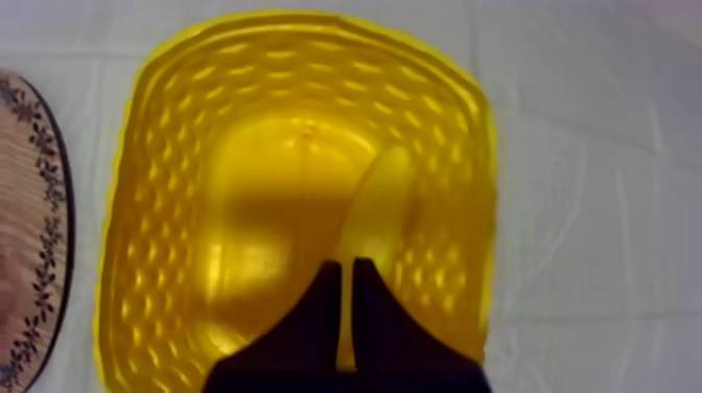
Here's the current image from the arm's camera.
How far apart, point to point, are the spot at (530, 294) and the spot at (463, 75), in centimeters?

18.9 cm

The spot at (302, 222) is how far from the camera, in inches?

10.7 in

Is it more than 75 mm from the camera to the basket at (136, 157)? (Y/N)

Y

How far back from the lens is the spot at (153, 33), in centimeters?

27.5 cm

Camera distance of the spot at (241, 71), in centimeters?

21.9 cm

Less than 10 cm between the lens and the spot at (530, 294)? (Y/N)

N

